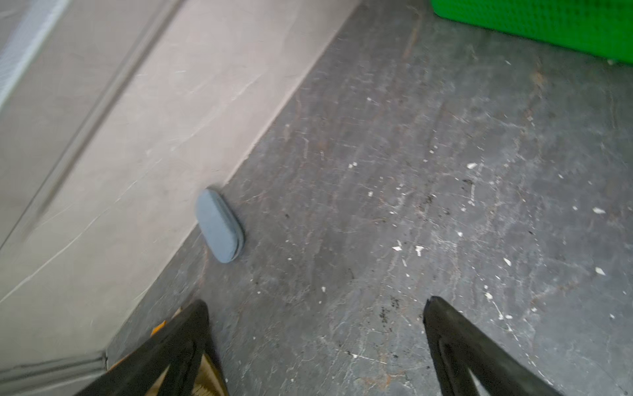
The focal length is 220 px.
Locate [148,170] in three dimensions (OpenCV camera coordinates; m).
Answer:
(-0.295, -0.029, 0.388)

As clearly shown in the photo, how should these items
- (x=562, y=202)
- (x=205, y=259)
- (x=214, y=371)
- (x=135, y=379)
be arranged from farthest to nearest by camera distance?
(x=205, y=259)
(x=214, y=371)
(x=562, y=202)
(x=135, y=379)

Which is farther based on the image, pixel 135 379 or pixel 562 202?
pixel 562 202

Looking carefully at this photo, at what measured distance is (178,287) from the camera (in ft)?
1.450

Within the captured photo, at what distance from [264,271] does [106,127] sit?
1.008ft

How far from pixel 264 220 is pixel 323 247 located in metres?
0.124

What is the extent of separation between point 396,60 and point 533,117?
0.652 ft

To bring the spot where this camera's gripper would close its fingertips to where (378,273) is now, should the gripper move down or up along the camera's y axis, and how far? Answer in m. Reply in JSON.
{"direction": "down", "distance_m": 0.047}

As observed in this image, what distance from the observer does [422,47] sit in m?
0.344

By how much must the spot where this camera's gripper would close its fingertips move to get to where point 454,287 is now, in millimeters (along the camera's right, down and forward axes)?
(147, 48, 141)

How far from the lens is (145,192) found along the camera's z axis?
40.3cm

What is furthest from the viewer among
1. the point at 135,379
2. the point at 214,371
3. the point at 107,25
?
the point at 214,371

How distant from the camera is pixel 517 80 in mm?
267

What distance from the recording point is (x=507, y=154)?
0.814ft

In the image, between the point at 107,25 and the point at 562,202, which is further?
the point at 107,25

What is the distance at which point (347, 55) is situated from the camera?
1.359ft

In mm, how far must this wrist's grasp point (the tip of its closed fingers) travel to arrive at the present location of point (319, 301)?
224

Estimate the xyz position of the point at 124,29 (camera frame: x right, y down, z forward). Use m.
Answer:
(-0.247, -0.191, 0.285)

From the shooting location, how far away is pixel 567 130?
0.230 m

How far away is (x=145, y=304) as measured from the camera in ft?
1.564

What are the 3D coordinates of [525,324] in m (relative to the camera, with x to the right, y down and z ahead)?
(0.191, 0.117, 0.203)

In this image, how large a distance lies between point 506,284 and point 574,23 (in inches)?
10.14

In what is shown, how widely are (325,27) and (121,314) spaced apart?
0.740 m

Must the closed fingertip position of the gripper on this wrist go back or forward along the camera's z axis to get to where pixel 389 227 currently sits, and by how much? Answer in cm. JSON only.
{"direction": "forward", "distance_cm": 19.1}

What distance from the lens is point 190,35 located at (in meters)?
0.328

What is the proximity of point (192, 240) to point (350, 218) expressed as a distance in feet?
1.155

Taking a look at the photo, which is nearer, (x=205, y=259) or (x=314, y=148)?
(x=314, y=148)
